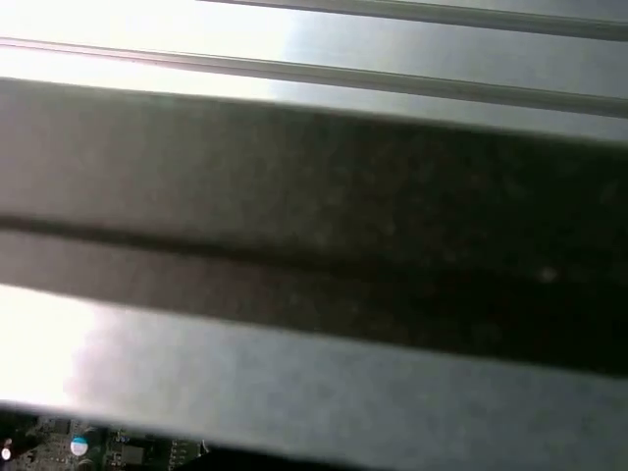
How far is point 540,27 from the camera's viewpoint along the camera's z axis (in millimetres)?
198

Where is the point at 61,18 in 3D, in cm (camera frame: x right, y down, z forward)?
(-14.0, -12.5, 21.5)

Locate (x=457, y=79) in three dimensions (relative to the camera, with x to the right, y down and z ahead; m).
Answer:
(0.075, -0.083, 0.199)

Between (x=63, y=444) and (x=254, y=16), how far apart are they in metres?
0.229

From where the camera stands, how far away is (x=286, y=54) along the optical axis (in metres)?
0.205

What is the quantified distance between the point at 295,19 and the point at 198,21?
0.174 feet

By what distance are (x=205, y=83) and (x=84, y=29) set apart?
78 mm

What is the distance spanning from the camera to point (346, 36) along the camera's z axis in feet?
0.669

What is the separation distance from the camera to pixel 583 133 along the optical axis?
0.618ft

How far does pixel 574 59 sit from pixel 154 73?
0.219m

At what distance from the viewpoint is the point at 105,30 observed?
0.698 ft

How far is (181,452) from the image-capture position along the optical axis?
0.167m

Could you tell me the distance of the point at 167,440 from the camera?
168 millimetres

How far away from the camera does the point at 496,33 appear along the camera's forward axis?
0.653 ft

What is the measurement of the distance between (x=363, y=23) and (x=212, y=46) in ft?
0.268

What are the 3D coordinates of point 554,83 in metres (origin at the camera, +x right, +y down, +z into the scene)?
(0.123, -0.080, 0.195)

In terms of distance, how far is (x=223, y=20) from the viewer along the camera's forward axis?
0.209 m

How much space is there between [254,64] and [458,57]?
0.350 ft
